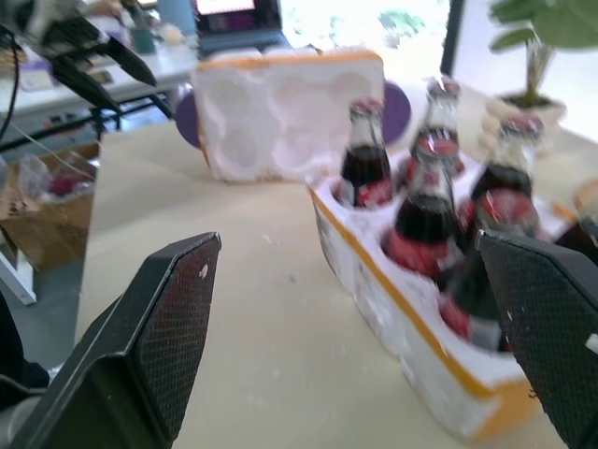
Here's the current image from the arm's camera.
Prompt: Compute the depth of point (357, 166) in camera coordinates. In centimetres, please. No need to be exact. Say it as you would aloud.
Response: thirty-four centimetres

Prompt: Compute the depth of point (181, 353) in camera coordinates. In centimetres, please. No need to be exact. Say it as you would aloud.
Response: seven centimetres

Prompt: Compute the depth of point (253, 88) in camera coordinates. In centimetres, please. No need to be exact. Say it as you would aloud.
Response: forty-eight centimetres

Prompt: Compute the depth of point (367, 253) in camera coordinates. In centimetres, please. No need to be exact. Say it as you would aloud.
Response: twenty-nine centimetres

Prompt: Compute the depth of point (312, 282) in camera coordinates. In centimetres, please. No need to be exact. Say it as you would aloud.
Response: forty-one centimetres

